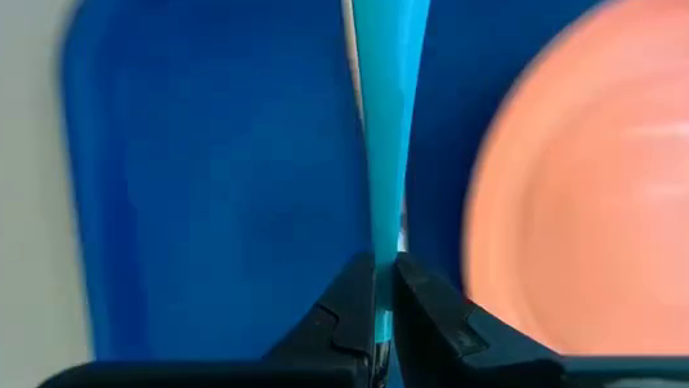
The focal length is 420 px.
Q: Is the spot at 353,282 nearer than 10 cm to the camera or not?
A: yes
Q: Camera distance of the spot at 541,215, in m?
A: Estimated at 0.234 m.
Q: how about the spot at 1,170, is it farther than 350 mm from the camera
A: no
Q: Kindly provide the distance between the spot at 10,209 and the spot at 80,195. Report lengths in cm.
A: About 5.4 cm, straight-line.
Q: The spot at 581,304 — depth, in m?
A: About 0.239 m from the camera.
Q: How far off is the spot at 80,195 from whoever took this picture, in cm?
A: It's about 21.5 cm away.
